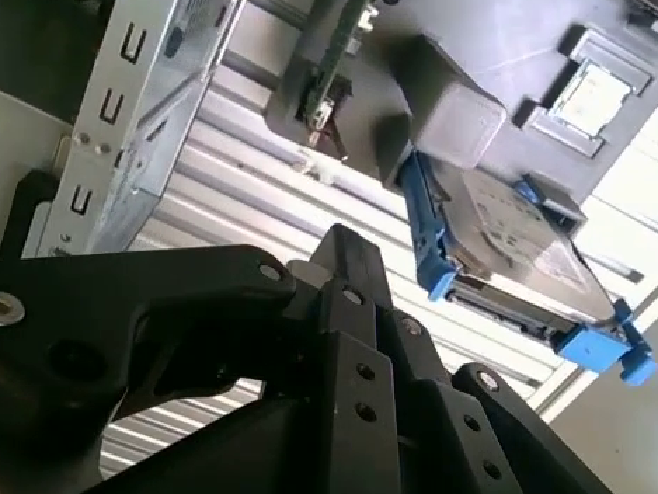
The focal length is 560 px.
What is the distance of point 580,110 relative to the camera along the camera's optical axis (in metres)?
0.334

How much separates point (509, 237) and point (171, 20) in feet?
0.620

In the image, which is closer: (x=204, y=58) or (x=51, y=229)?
(x=51, y=229)

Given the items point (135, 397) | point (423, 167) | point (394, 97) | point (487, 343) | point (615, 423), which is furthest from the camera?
point (615, 423)

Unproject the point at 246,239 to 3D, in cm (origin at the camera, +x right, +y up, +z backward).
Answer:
(-5.9, 0.5, -39.9)

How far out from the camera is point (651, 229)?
1.292ft

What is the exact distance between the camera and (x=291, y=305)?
112 millimetres

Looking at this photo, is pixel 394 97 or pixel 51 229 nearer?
pixel 51 229

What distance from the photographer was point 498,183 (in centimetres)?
35.3

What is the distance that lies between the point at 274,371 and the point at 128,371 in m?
0.041

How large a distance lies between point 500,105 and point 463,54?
0.443ft

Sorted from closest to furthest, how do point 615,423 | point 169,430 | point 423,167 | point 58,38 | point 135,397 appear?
point 135,397 → point 58,38 → point 423,167 → point 169,430 → point 615,423

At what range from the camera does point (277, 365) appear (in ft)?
0.361

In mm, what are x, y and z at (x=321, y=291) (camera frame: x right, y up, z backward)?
(-2, -10, -122)

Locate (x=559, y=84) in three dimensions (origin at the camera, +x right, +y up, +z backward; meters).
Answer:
(0.139, 0.098, -0.338)

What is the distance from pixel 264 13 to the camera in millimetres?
328

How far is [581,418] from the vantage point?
5.175 feet

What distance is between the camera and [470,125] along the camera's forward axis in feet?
0.697

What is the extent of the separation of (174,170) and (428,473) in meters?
0.326

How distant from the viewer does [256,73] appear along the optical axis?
0.345 m

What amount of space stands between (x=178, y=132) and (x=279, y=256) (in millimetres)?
112

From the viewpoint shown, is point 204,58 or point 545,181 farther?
point 545,181
